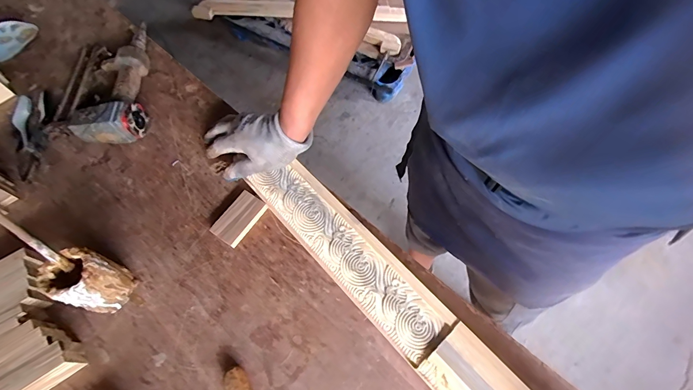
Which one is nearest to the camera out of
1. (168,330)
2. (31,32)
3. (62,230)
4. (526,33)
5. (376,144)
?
(526,33)

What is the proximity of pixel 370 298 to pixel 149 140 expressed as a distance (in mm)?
466

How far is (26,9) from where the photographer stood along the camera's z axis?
77.1 cm

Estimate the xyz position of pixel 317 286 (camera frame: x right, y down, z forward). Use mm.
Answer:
(-42, 131, 498)

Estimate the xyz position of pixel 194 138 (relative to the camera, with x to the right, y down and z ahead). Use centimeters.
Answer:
(-26.9, -10.1, 61.7)

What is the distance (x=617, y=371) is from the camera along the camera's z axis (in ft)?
3.580

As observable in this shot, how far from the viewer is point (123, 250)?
1.735 ft

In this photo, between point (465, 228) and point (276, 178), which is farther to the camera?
point (465, 228)

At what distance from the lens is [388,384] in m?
0.440

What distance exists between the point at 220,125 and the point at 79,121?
0.768 feet

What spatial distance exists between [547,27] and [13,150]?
2.602 feet

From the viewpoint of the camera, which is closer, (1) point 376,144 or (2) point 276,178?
(2) point 276,178

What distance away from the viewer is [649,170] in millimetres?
194

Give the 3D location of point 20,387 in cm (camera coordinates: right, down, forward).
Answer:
(-37.7, 22.2, 40.2)

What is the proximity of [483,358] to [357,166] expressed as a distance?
1.097m

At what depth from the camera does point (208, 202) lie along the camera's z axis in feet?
1.830

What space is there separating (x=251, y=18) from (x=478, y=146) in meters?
1.659

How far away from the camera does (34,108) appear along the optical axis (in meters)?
0.633

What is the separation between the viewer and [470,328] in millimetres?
439

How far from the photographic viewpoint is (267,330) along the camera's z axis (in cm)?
47.4

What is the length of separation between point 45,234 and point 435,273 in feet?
3.575

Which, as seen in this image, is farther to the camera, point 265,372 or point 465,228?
point 465,228

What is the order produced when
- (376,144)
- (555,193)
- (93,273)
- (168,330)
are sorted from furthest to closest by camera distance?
(376,144), (168,330), (93,273), (555,193)
